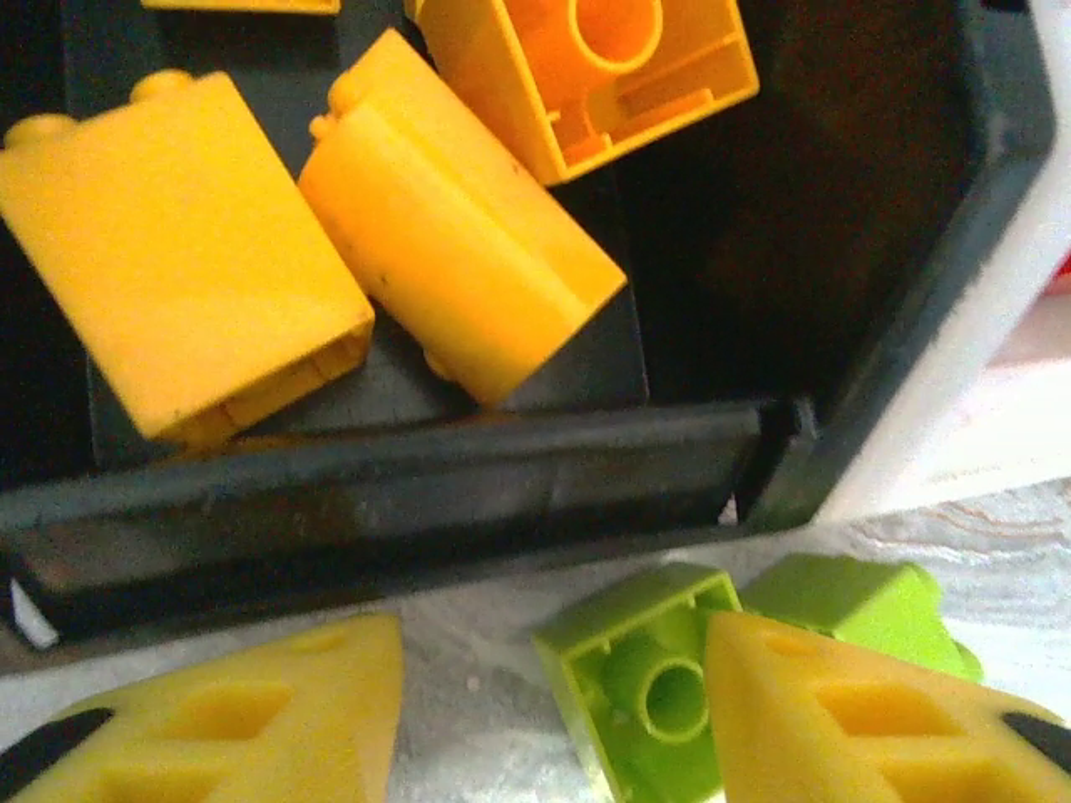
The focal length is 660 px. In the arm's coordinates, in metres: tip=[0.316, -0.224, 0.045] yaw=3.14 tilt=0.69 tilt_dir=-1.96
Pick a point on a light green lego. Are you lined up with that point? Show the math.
Light green lego: at (879, 606)
Where the gripper would land if it went straight down: (505, 621)
Offset right in the image ≈ 0.055 m
Offset up in the image ≈ 0.004 m
Image right, in the arm's axes = (cos(yaw), sin(yaw)) = (cos(3.14), sin(3.14)) = (-1.000, 0.002)
Image up, in the arm's axes = (-sin(yaw), cos(yaw)) = (-0.002, -1.000)
Move = offset right · image right + offset up · image up = 0.055 · (-1.000, 0.002) + 0.004 · (-0.002, -1.000) = (-0.055, -0.004) m
Target = tip + move = (0.316, -0.224) + (-0.055, -0.004) = (0.261, -0.228) m
Distance to move = √((-0.055)² + (-0.004)²) = 0.055 m
Lined up (within 0.02 m)? 0.055 ≥ 0.02, so no
